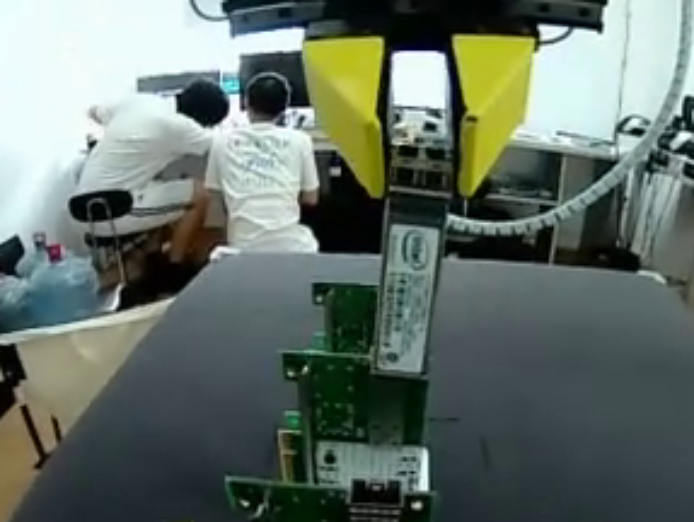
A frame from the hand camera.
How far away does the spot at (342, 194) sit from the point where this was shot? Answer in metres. Roughly 2.53 m.
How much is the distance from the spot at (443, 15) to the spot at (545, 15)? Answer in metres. Just about 0.04 m.
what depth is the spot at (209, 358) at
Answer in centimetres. The depth is 49 cm.
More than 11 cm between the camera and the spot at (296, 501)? Yes.
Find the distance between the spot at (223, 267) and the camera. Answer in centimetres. Its depth is about 72 cm.
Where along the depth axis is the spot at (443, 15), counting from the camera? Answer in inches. Roughly 7 in from the viewpoint.
